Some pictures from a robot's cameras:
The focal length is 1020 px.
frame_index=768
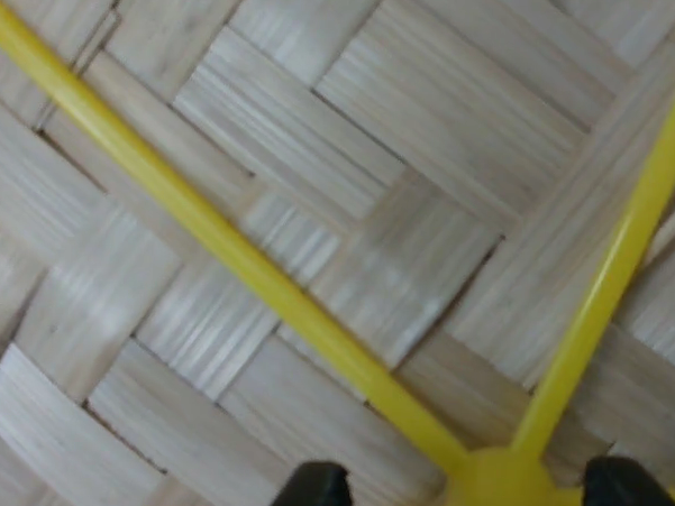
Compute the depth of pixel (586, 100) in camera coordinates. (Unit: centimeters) 12
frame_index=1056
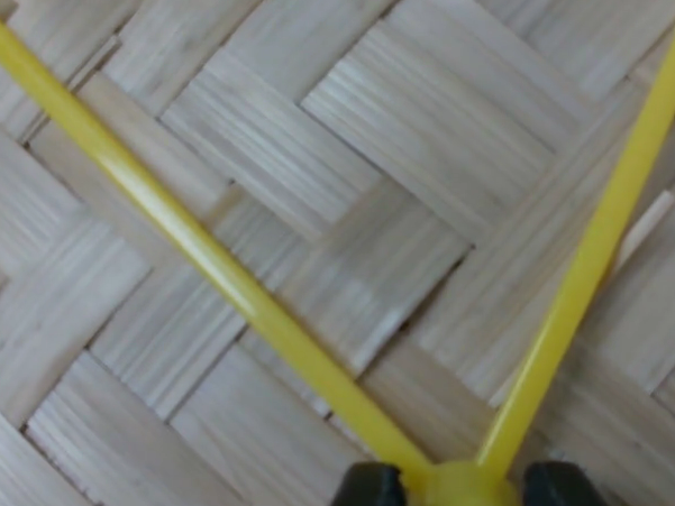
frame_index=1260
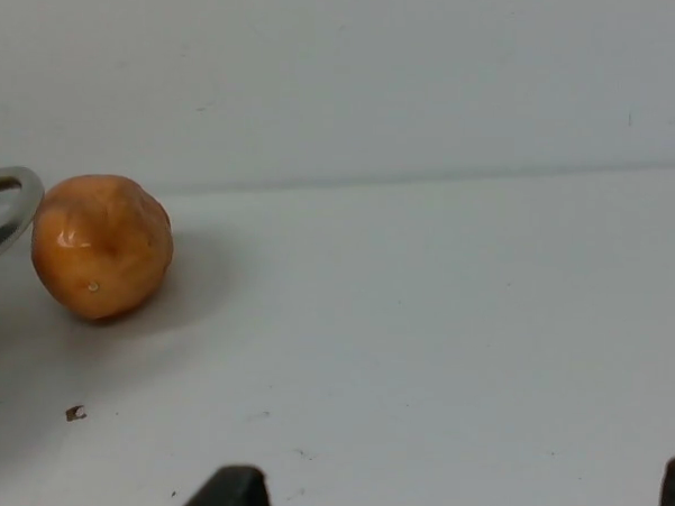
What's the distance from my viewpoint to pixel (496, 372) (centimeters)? 42
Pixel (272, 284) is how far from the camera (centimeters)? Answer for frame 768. 13
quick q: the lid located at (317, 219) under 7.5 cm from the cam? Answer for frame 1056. No
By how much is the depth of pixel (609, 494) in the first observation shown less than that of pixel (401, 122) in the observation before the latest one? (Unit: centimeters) 3
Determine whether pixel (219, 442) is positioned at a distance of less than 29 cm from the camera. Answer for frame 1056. Yes
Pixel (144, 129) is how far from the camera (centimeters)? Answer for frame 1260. 61
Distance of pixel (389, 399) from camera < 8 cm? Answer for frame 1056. No
